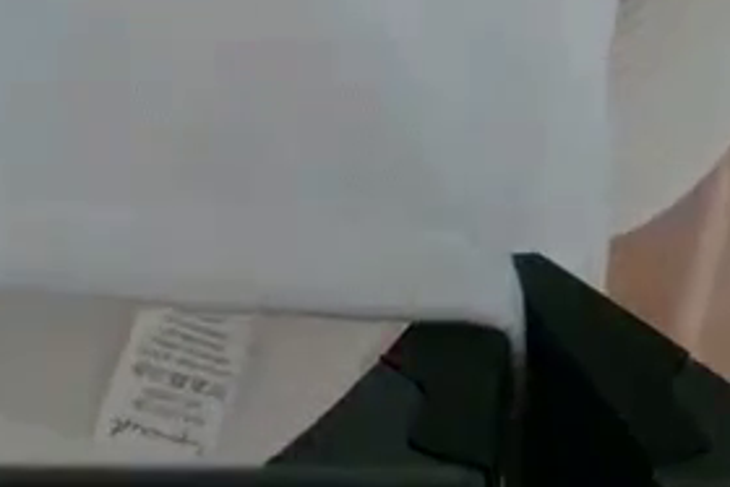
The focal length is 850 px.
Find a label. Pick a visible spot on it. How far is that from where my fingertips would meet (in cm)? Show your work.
Where the fingertips would meet: pixel (507, 288), depth ≈ 11.0 cm
Label: pixel (175, 381), depth ≈ 19.8 cm
Ahead = object depth − fingertip depth = 19.8 − 11.0 = 8.8 cm
Right of the fingertips ≈ -6.9 cm
Down from the fingertips ≈ 3.7 cm
Distance = √(ahead² + right² + down²) = √(8.8² + (-6.9)² + 3.7²) = 11.8 cm
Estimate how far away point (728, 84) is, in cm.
33.1
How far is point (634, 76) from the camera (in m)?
0.302
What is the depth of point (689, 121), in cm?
31.3
